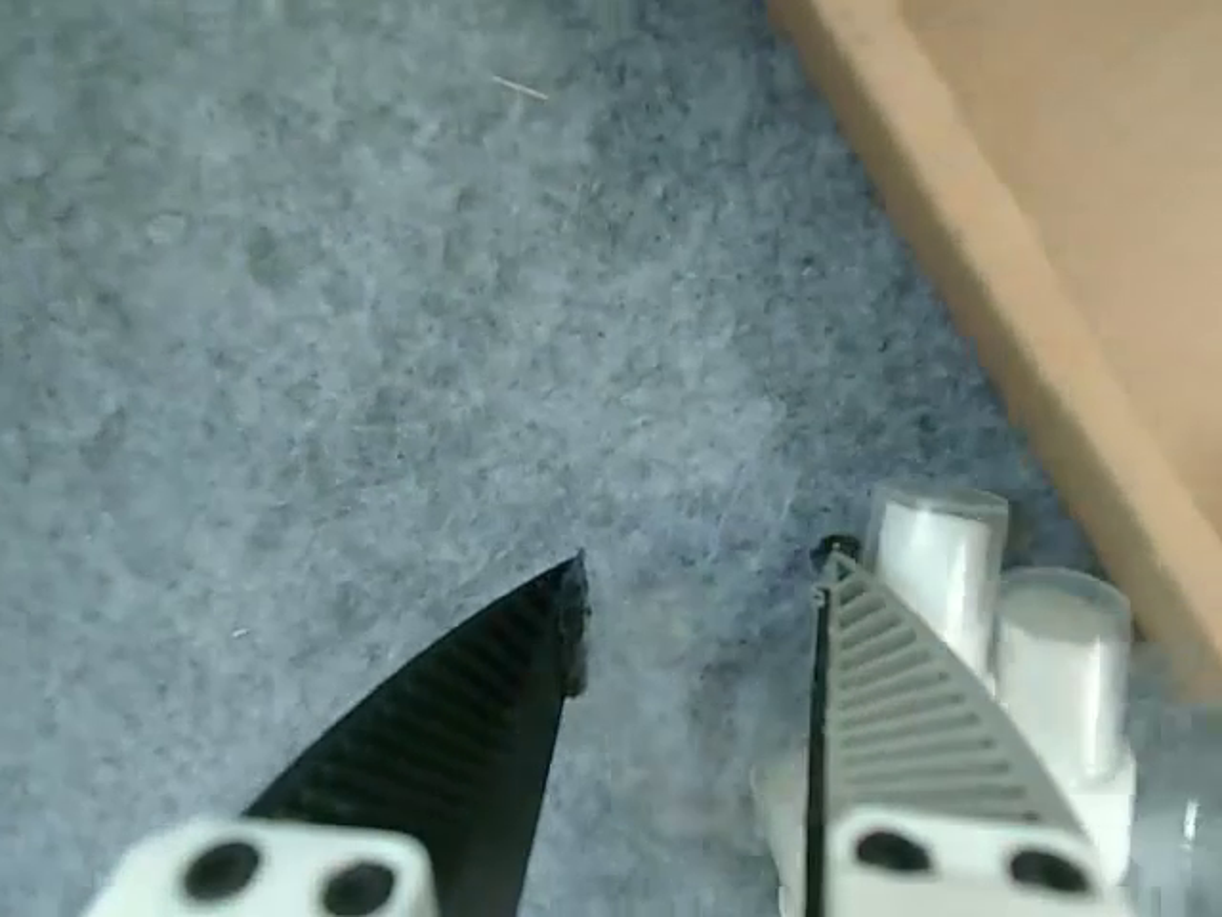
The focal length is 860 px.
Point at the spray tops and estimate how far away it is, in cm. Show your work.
Pixel: (936, 554)
Endpoints: (882, 580), (998, 590)
Size in pixels = √((998 − 882)² + (590 − 580)²) = 116 px
Physical size ≈ 1.5 cm
Distance from the camera = focal length × physical size / size in pixels = 860 × 1.5 / 116 = 11.1 cm
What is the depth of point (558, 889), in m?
0.160
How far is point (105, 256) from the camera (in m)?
0.127
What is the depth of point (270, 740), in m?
0.155
